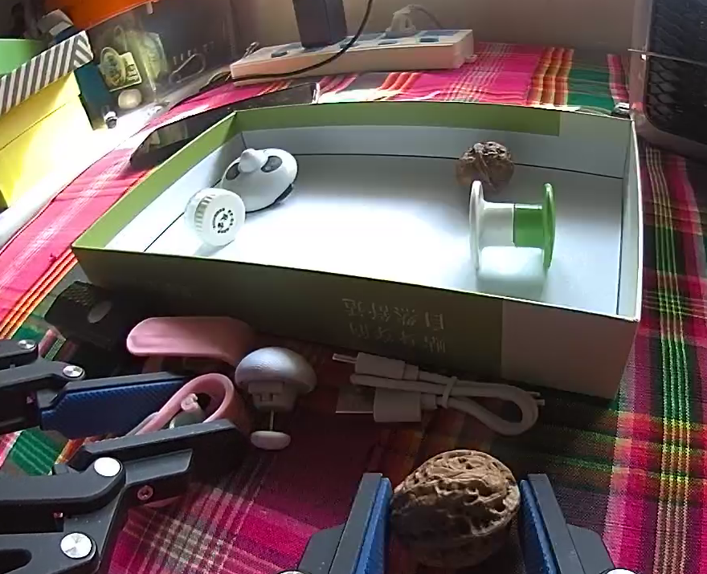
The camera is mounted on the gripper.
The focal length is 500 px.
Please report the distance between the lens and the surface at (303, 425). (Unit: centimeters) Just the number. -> 15.5
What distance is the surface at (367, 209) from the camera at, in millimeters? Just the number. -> 241
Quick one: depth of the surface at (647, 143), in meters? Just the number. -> 0.260
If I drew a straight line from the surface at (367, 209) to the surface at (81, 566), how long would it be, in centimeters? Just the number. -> 19.7
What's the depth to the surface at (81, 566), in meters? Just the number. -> 0.079
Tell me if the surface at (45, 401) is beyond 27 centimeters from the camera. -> No
